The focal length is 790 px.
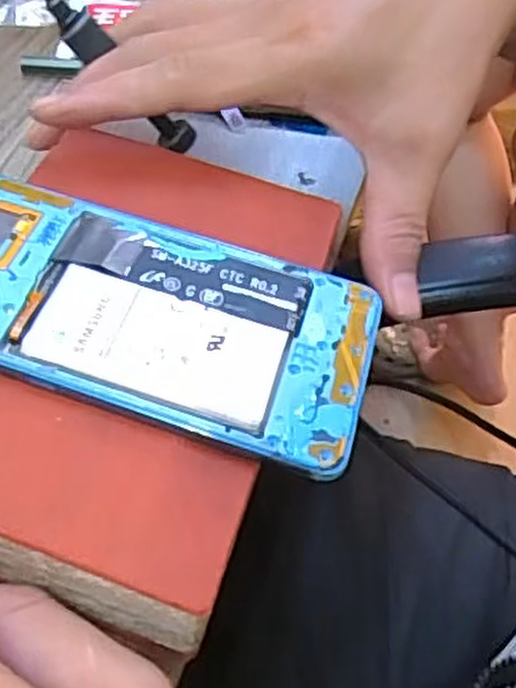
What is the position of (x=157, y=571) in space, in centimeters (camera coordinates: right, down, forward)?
(-2.6, 5.8, 21.5)

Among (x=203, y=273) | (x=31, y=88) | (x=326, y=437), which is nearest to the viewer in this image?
(x=326, y=437)

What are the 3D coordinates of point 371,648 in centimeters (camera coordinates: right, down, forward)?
(5.3, 14.3, 41.1)

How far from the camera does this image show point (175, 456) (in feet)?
0.77

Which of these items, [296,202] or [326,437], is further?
[296,202]

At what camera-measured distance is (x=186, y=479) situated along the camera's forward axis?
23.1cm

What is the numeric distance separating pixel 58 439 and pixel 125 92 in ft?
0.41

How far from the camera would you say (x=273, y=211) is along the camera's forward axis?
298 mm

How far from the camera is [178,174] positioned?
0.998 feet

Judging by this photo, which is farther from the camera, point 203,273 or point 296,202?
point 296,202

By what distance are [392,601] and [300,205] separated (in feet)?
0.71

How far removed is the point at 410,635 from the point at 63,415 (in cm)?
24.8

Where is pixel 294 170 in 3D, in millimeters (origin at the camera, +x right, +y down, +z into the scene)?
(17, -82, 368)

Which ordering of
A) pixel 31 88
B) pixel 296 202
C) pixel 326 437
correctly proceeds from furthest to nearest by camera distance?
pixel 31 88 > pixel 296 202 > pixel 326 437

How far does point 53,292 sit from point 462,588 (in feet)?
0.88

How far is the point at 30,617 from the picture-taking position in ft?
0.71

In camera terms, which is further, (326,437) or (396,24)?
(396,24)

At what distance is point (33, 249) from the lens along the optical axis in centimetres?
25.9

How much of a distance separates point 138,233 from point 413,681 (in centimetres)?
26.0

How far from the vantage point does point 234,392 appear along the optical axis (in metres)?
0.24

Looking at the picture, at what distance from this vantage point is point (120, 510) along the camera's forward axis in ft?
0.73

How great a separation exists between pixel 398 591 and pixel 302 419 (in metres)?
0.21

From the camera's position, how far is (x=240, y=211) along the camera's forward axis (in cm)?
29.7
